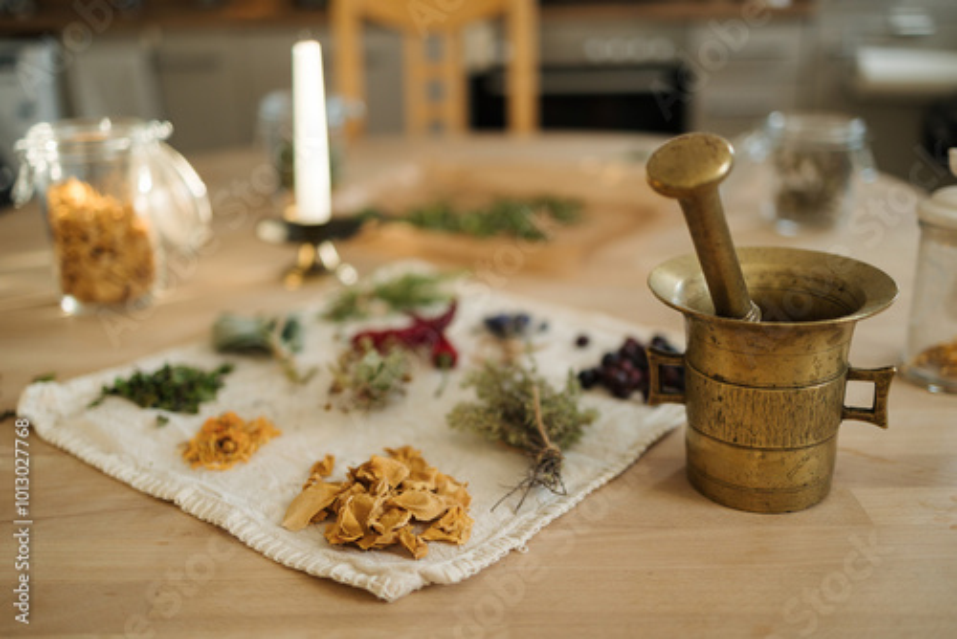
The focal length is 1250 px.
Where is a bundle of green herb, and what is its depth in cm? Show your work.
Position in the image: (490, 217)
Endpoints: (366, 217), (580, 215)
Apparent size = √((580 − 366)² + (217 − 215)²) = 214 px
True size ≈ 19.1 cm
Depth = focal length × true size / apparent size = 1250 × 19.1 / 214 = 111.6 cm
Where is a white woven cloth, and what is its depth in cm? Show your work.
Position in the image: (351, 446)
Endpoints: (41, 435), (678, 423)
Apparent size = √((678 − 41)² + (435 − 423)²) = 637 px
True size ≈ 36.2 cm
Depth = focal length × true size / apparent size = 1250 × 36.2 / 637 = 71.0 cm
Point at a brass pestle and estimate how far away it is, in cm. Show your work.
Position in the image: (705, 215)
Endpoints: (680, 136), (739, 318)
Apparent size = √((739 − 680)² + (318 − 136)²) = 191 px
True size ≈ 9.0 cm
Depth = focal length × true size / apparent size = 1250 × 9.0 / 191 = 58.9 cm
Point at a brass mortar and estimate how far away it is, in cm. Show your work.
Position in the image: (770, 374)
Endpoints: (743, 509), (797, 249)
Apparent size = √((797 − 743)² + (509 − 249)²) = 266 px
True size ≈ 13.4 cm
Depth = focal length × true size / apparent size = 1250 × 13.4 / 266 = 63.0 cm
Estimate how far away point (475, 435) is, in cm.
72.1
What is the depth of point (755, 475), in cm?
63.2
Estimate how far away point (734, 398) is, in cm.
62.5
